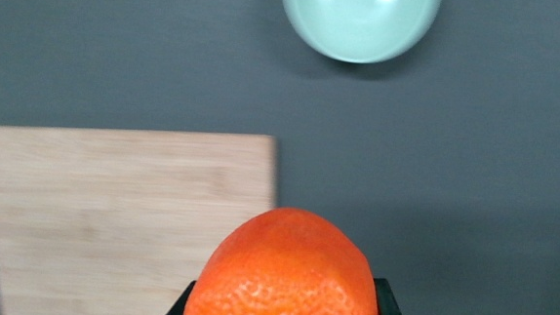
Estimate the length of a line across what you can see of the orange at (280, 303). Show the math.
True size ~ 6.4 cm
Edges: (186, 303), (376, 303)
Size in pixels = 376 - 186 = 190 px
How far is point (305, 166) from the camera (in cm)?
42.4
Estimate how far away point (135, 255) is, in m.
0.44
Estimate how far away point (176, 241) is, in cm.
43.1
